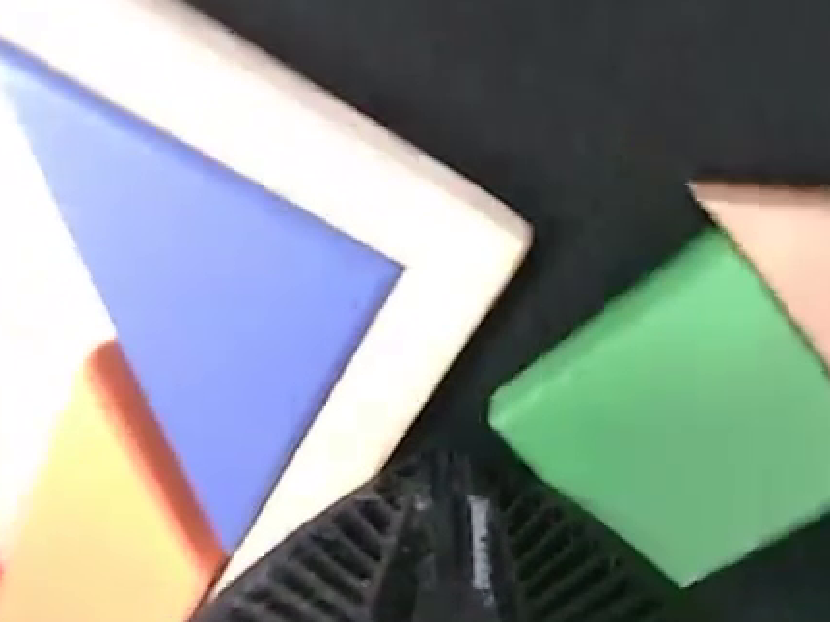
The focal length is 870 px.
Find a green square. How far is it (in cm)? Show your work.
Location: (686, 418)
Edge pixels: (598, 315), (771, 541)
Size in the image = sqrt((771 - 598)^2 + (541 - 315)^2) = 285 px
Physical size ≈ 3.9 cm
Distance = focal length * physical size / size in the image = 870 * 3.9 / 285 = 11.9 cm
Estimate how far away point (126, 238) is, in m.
0.105
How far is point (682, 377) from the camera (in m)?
0.108
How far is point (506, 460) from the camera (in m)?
0.123
